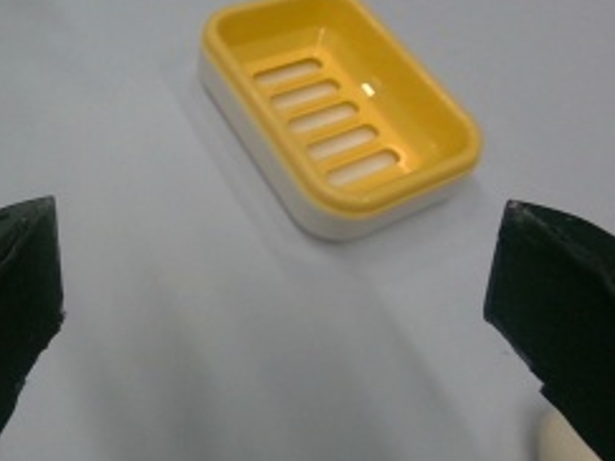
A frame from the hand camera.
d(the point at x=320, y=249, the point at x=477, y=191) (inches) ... 3.7
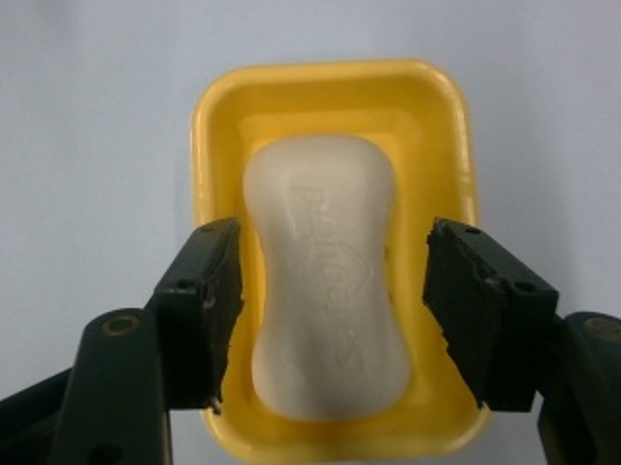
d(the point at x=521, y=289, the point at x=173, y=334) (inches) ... 2.3
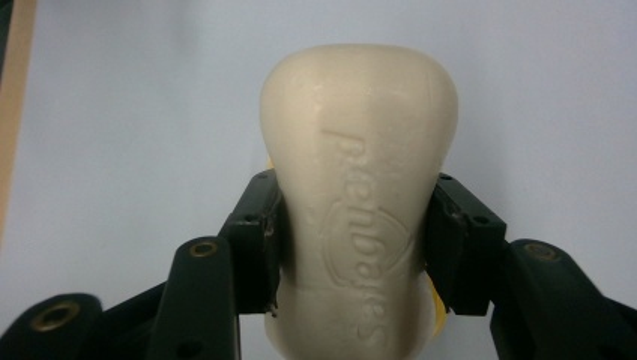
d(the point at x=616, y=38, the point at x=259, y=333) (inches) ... 12.6
